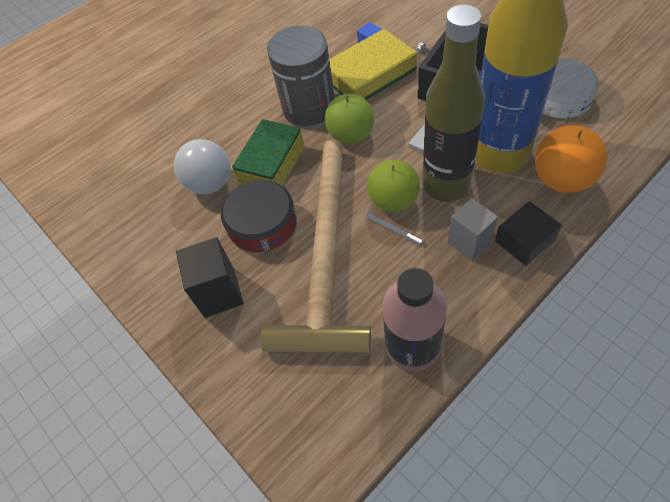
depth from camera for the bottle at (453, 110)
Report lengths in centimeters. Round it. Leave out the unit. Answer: 53
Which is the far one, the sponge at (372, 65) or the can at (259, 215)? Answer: sponge
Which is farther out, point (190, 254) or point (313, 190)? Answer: point (313, 190)
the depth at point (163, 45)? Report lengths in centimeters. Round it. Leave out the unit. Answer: 87
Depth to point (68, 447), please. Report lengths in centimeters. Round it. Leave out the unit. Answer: 129
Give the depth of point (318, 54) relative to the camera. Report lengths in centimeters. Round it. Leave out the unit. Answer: 65
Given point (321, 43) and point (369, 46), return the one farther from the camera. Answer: point (369, 46)
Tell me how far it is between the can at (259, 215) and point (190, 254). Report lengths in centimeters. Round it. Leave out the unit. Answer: 10
